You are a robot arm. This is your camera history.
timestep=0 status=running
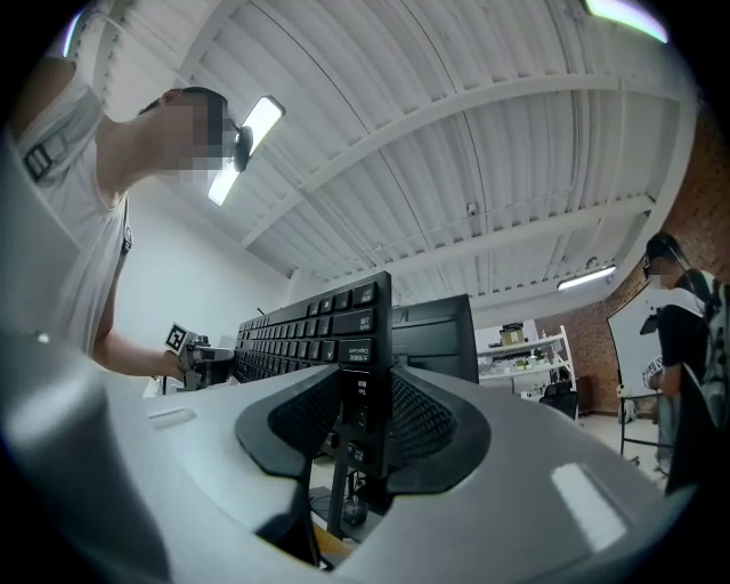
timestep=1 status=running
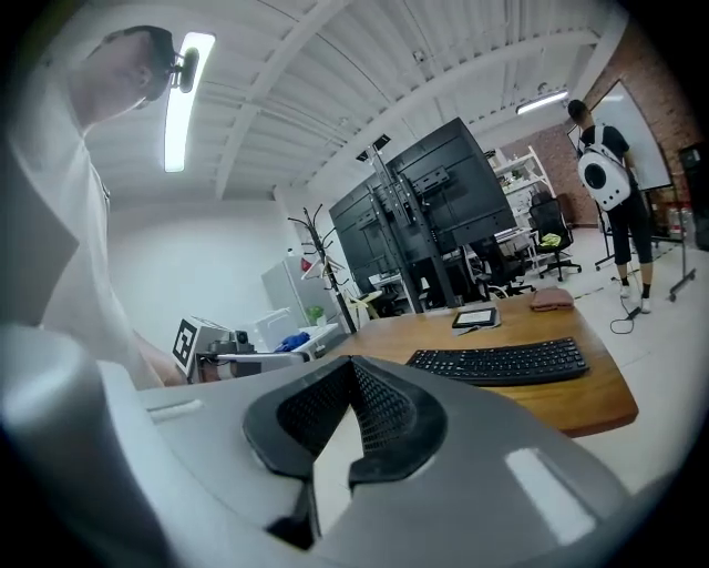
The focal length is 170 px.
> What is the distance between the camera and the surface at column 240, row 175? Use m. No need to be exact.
1.8m or so.
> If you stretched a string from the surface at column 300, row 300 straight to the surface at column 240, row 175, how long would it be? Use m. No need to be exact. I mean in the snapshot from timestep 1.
Estimated: 1.9m.
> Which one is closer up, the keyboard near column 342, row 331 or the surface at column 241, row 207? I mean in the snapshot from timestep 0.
The keyboard near column 342, row 331 sits closer.
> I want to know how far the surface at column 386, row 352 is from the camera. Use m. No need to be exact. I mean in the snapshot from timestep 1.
0.6m or so.
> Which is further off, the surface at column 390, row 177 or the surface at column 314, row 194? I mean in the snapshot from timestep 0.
I'd go with the surface at column 314, row 194.
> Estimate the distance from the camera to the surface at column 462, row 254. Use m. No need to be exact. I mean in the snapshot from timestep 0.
About 2.0m from the camera.
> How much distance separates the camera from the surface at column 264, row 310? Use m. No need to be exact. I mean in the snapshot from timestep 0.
2.2m, roughly.
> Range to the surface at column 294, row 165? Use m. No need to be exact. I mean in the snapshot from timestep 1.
Roughly 2.1m.
